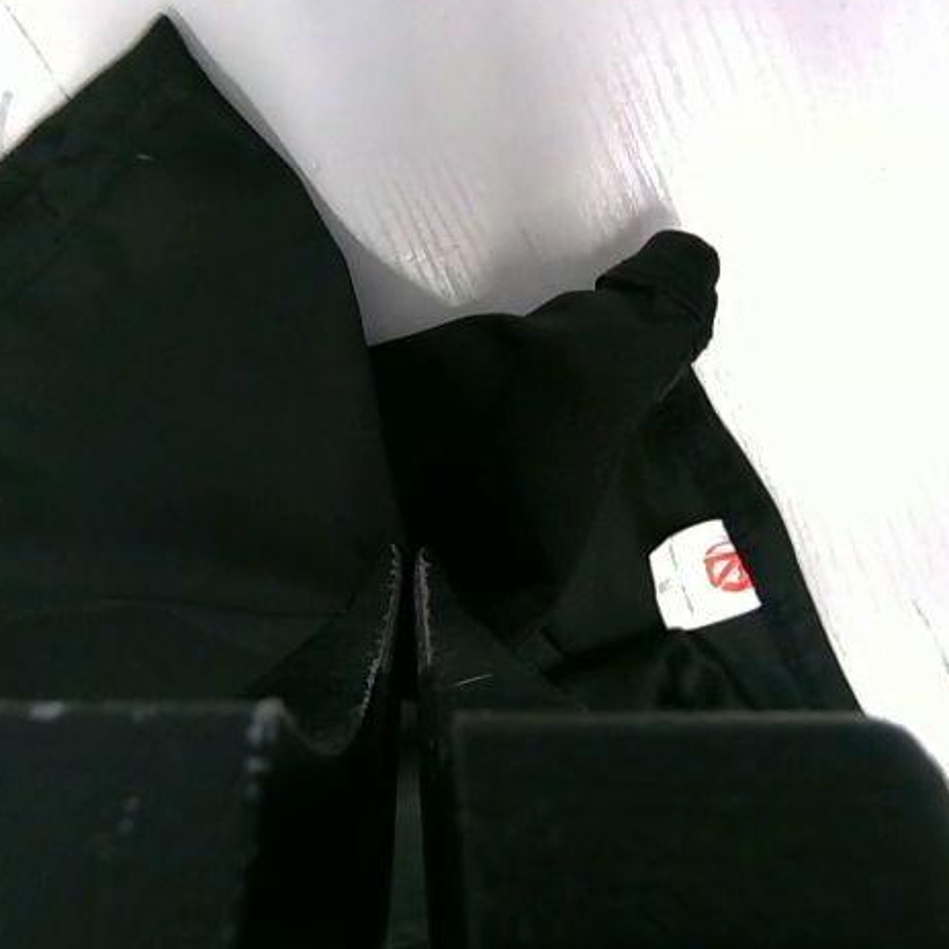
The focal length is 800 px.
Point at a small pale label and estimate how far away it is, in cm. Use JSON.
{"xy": [704, 577], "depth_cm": 21.2}
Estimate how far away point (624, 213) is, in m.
0.179
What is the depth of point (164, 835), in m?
0.032
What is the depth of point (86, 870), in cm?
3.1
